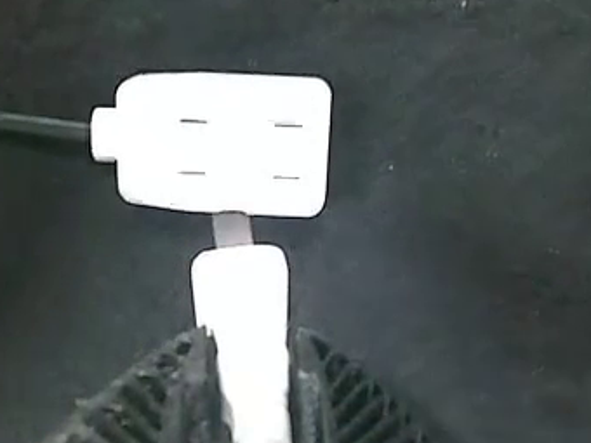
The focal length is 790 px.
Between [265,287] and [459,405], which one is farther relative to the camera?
[459,405]

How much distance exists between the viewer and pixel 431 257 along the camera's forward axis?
0.208 meters

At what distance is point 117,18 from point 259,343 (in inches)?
4.17

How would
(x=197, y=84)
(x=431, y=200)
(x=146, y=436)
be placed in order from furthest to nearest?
(x=431, y=200)
(x=197, y=84)
(x=146, y=436)

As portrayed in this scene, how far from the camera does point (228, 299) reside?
0.120 metres

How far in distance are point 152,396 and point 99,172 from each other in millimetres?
109

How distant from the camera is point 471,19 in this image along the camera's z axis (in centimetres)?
19.3

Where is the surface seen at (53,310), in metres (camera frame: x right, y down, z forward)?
(-0.065, 0.024, 0.210)

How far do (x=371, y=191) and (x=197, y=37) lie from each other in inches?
2.28

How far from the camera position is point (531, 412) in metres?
0.220

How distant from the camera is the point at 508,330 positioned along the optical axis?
8.40 inches

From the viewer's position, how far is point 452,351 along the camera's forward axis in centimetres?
21.5

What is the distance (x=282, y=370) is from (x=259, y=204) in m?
0.068

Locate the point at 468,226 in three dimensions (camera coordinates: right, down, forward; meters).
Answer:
(0.045, 0.001, 0.206)

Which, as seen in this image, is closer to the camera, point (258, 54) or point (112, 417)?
point (112, 417)

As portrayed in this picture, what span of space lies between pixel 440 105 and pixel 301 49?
0.122ft

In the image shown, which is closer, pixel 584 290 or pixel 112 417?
pixel 112 417

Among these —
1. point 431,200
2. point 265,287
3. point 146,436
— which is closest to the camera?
point 146,436

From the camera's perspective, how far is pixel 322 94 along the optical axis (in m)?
0.178

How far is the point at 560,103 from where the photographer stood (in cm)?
19.8

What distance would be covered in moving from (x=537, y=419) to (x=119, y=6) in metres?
0.157

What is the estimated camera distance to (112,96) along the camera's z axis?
0.646 ft

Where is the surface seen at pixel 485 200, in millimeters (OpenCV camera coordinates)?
(49, -5, 204)
